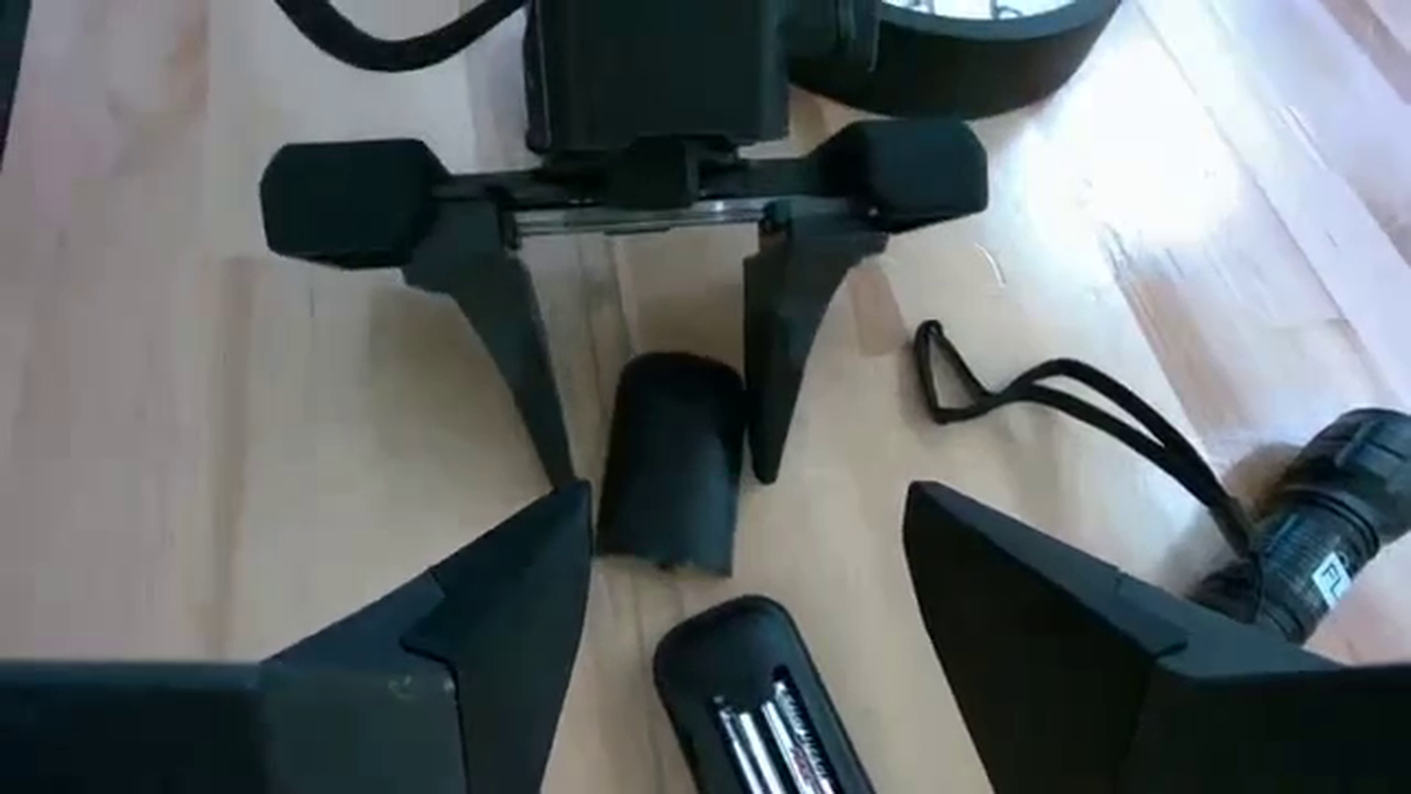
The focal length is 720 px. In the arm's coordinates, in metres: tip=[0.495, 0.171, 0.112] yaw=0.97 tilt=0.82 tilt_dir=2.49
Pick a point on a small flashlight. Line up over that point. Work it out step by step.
Small flashlight: pixel (1306, 530)
Where the gripper would land: (720, 622)
Offset right in the image: about 0.177 m
Offset up in the image: about 0.028 m
Image right, in the arm's axes = (cos(yaw), sin(yaw)) = (cos(0.97), sin(0.97)) = (0.565, 0.825)
Image up, in the arm's axes = (-sin(yaw), cos(yaw)) = (-0.825, 0.565)
Move = offset right * image right + offset up * image up = 0.177 * (0.565, 0.825) + 0.028 * (-0.825, 0.565) = (0.077, 0.162) m
New position = tip + move = (0.495, 0.171) + (0.077, 0.162) = (0.572, 0.333) m
Length of the move = sqrt(0.077^2 + 0.162^2) = 0.179 m
Already lined up (within 0.02 m)? 0.179 >= 0.02, so no
